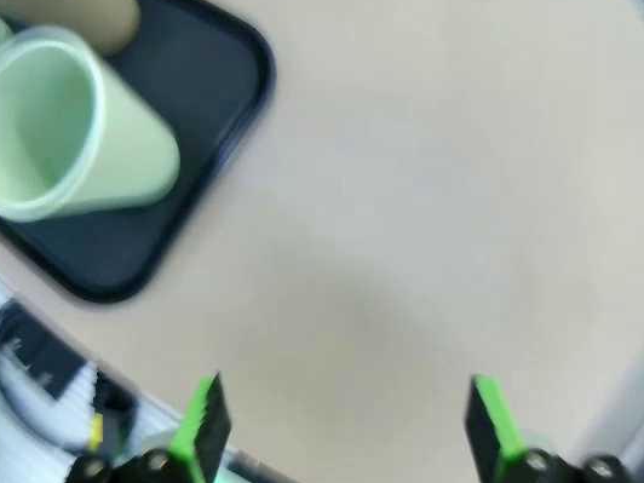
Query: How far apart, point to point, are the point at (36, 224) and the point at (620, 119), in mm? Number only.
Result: 541
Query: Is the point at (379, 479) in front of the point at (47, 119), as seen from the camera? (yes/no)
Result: no
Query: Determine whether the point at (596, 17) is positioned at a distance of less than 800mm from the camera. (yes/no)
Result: yes
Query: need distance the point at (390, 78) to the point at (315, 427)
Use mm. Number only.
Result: 292
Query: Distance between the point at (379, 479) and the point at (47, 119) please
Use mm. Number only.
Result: 384
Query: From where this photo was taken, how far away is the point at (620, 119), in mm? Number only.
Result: 343
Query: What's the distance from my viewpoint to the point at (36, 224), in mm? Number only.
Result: 322
